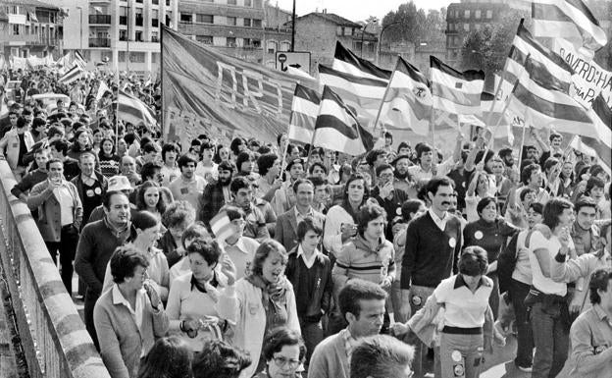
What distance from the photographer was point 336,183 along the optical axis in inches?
523

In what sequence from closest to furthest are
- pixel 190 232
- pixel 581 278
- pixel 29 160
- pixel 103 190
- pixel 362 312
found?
pixel 362 312
pixel 190 232
pixel 581 278
pixel 103 190
pixel 29 160

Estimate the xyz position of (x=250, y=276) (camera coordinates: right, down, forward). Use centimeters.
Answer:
(-32, 51, 620)

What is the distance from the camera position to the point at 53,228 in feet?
32.7

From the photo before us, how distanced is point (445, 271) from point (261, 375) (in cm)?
264

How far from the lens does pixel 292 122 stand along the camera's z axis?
480 inches

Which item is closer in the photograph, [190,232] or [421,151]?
[190,232]

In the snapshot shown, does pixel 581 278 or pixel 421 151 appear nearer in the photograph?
pixel 581 278

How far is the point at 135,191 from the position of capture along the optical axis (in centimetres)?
859

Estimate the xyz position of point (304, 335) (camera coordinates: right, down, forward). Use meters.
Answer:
(-0.01, 1.02, 7.46)

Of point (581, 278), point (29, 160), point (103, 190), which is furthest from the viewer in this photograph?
point (29, 160)

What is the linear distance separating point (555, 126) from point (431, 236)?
2809 mm

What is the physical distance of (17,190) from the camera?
10.5 m

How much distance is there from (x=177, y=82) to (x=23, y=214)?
459 cm

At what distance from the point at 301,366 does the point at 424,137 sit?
48.7 ft

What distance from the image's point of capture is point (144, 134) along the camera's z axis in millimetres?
17922

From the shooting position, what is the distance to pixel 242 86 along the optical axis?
46.3ft

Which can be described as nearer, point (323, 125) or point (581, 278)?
point (581, 278)

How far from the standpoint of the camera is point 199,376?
4.16 meters

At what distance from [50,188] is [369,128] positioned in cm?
689

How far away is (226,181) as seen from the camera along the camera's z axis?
32.1ft

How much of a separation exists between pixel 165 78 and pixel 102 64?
6058 cm

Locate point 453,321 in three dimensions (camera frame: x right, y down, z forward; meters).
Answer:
(0.96, 0.86, 6.96)
